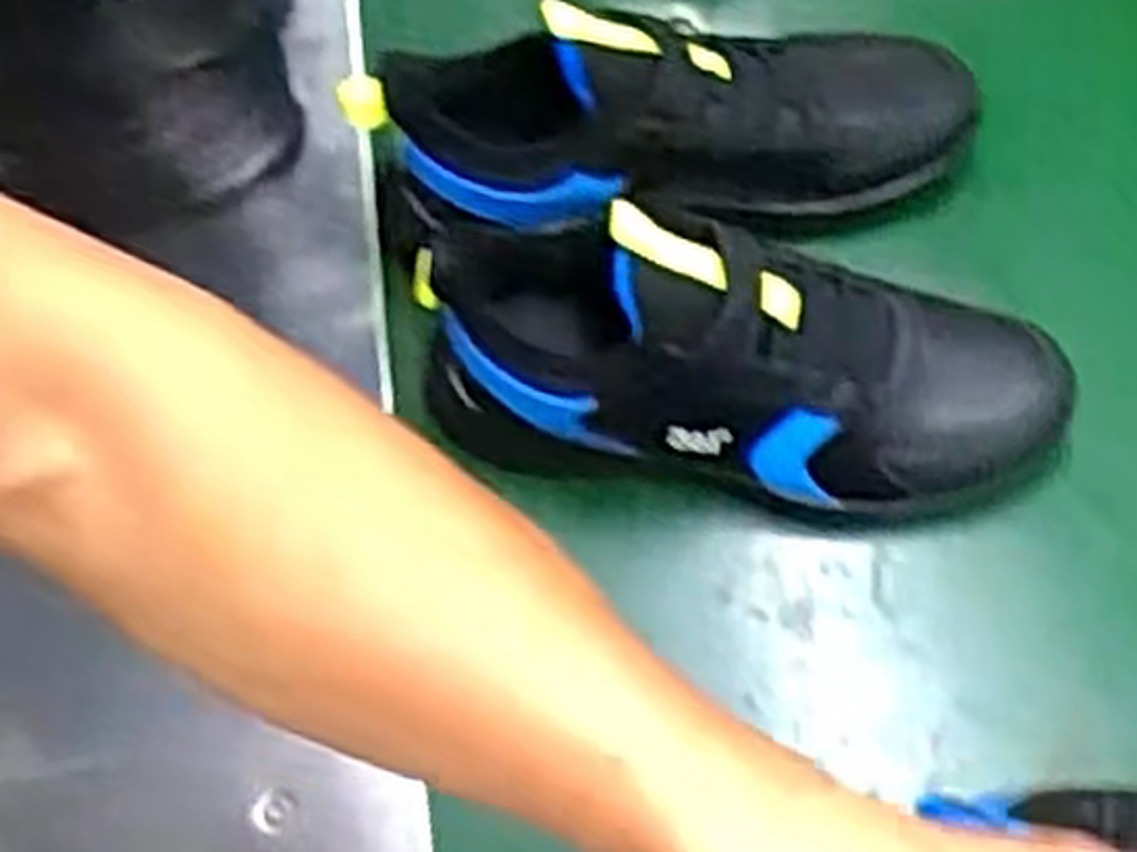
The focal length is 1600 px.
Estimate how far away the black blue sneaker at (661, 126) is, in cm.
73.9
